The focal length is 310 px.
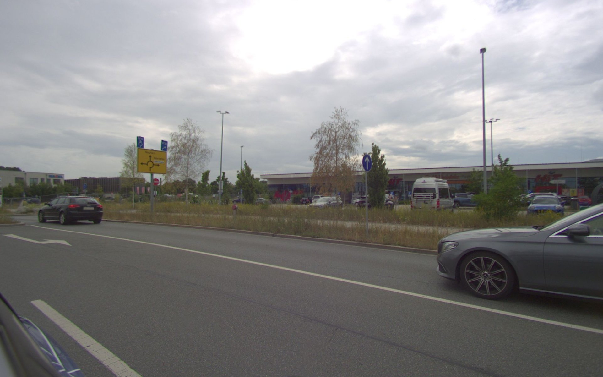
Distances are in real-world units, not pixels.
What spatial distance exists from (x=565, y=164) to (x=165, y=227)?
59.0 meters

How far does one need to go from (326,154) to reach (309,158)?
1135 millimetres

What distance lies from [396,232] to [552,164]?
53154 millimetres

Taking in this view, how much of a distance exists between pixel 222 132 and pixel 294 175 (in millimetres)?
35520

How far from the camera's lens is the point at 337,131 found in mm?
18708

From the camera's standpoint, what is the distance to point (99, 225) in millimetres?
15910

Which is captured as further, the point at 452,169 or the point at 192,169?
the point at 452,169

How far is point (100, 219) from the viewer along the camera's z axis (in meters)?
15.7

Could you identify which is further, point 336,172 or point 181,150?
point 181,150

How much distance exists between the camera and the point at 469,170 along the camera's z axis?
5427cm

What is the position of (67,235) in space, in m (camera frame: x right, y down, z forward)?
(-8.52, 1.71, 11.63)

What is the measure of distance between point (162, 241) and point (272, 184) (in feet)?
216

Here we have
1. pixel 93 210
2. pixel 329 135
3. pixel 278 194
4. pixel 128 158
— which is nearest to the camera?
pixel 93 210

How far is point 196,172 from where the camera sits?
1078 inches

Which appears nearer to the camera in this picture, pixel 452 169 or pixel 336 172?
pixel 336 172

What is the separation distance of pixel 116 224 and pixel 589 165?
205 feet

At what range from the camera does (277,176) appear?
70.2m

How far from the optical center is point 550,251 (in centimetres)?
394

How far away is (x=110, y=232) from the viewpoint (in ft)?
42.3

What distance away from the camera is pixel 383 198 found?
2343 centimetres

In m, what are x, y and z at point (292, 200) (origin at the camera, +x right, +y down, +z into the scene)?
(-0.91, 2.46, 61.22)

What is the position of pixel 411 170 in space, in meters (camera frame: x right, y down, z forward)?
(21.36, -3.14, 58.22)

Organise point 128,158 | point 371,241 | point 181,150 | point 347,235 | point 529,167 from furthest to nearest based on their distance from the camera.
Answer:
point 529,167 > point 128,158 > point 181,150 > point 347,235 > point 371,241
